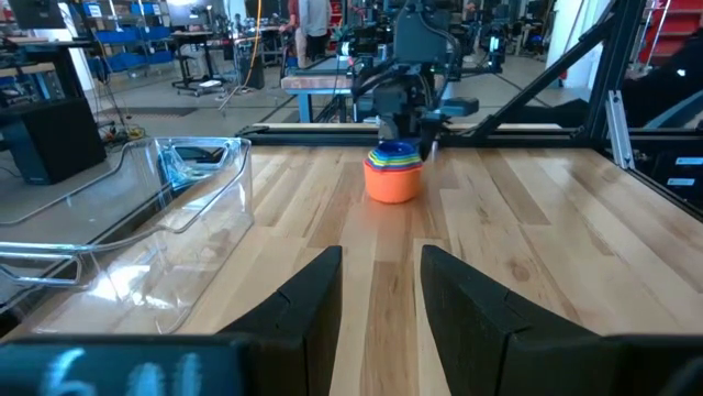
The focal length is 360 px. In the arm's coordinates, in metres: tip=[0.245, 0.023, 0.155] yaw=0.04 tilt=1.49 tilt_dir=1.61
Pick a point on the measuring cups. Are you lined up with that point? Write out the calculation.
Measuring cups: pixel (392, 174)
Where the gripper would land, going straight down: below the image
Gap right in the image ≈ 0.038 m
Gap up in the image ≈ 0.380 m
Image right, in the arm's axes = (cos(yaw), sin(yaw)) = (cos(0.04), sin(0.04)) = (0.999, 0.040)
Image up, in the arm's axes = (-sin(yaw), cos(yaw)) = (-0.040, 0.999)
Move = gap right * image right + gap up * image up = 0.038 * (0.999, 0.040) + 0.380 * (-0.040, 0.999) = (0.023, 0.381) m
New position = tip + move = (0.245, 0.023) + (0.023, 0.381) = (0.268, 0.404) m
Distance to move = sqrt(0.023^2 + 0.381^2) = 0.382 m
Lined up (within 0.02 m)? 0.382 >= 0.02, so no
